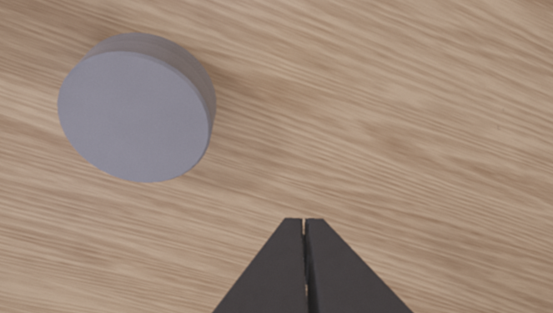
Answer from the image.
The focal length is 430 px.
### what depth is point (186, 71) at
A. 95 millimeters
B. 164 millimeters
B. 164 millimeters

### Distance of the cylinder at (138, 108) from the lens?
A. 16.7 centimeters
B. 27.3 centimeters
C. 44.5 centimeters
A. 16.7 centimeters

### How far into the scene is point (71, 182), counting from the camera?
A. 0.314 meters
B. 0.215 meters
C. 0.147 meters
B. 0.215 meters

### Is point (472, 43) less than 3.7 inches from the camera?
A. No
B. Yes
A. No

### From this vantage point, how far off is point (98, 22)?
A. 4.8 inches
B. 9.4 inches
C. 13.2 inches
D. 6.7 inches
D. 6.7 inches

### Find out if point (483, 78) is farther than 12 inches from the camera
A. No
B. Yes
A. No

